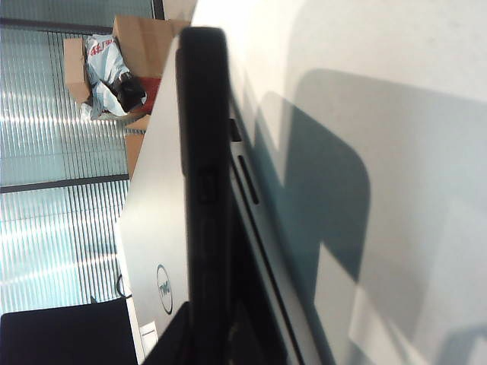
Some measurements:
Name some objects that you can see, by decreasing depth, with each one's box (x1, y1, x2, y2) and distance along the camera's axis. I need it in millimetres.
- cardboard box: [125, 134, 144, 179], 2224 mm
- cardboard box: [113, 15, 189, 78], 1480 mm
- white plastic bag: [86, 35, 129, 119], 1402 mm
- cardboard box: [64, 38, 91, 103], 1368 mm
- silver Dell laptop: [117, 28, 323, 364], 82 mm

